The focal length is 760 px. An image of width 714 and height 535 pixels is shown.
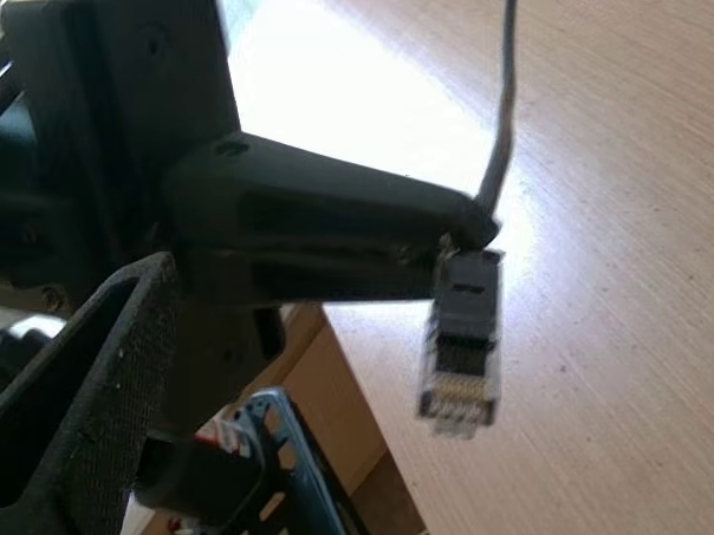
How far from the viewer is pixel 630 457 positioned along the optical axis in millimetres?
366

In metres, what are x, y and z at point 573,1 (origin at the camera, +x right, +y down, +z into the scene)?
(0.154, -0.188, 0.540)

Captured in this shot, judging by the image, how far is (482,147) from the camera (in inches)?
22.03

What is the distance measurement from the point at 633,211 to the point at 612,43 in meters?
0.133

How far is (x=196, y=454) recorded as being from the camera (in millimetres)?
599

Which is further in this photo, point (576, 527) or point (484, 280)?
point (576, 527)

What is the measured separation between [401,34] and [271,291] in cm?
60.4

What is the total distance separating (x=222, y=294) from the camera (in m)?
0.178

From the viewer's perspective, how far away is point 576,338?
42.3 centimetres

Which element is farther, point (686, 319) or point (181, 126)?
point (686, 319)

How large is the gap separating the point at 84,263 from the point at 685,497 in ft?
0.936

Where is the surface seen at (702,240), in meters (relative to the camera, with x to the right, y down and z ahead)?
(0.176, -0.014, 0.379)

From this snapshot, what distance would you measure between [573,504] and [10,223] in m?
0.309

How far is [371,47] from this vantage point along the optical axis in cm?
77.3

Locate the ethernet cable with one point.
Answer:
(460,346)

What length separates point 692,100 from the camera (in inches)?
16.47

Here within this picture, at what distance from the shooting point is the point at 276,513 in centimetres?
60.7

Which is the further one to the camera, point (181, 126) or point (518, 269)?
point (518, 269)
